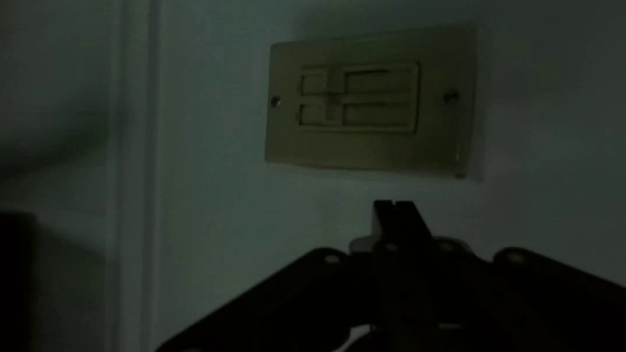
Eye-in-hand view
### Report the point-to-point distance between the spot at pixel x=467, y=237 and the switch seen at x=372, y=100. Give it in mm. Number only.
95

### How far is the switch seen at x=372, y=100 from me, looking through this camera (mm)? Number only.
209

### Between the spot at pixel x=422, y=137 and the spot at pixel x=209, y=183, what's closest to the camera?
spot at pixel x=422, y=137

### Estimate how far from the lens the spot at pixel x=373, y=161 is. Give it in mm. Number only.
212

